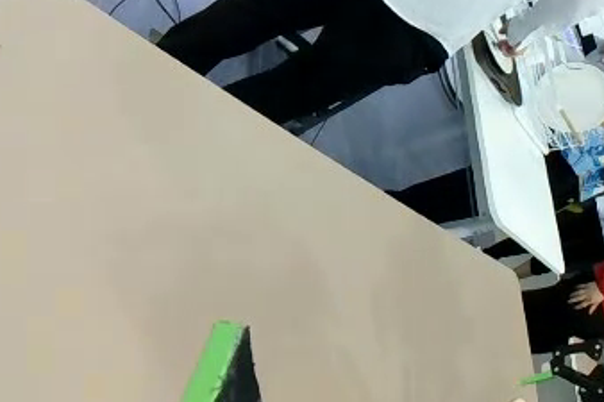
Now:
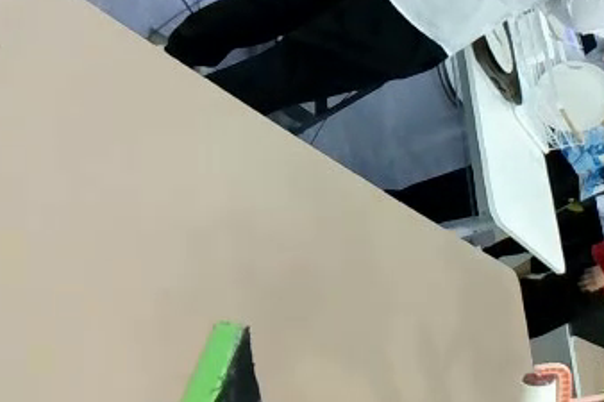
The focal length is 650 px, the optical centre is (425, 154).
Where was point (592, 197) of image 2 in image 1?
[592, 198]
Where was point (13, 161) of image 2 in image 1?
[14, 161]
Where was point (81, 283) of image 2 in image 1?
[82, 283]
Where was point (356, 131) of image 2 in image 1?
[356, 132]
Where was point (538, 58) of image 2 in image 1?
[538, 58]
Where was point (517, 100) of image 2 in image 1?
[517, 101]
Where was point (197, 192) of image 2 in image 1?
[198, 192]
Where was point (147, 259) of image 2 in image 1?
[148, 260]
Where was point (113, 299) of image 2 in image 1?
[114, 299]
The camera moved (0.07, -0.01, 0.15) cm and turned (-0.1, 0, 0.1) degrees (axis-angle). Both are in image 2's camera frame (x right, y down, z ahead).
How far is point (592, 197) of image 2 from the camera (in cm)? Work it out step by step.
In image 1: (592, 198)
Lens distortion: small
Without the rotation = (592, 198) rotated by (0.1, 0, -0.1) degrees = (592, 197)
Shift in x = 592 - 592 = 0 px, too small to triangulate
Estimated depth ≈ 223.2 cm
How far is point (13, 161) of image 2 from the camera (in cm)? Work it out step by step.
In image 1: (14, 161)
Lens distortion: too large to triangulate
Estimated depth ≈ 39.4 cm
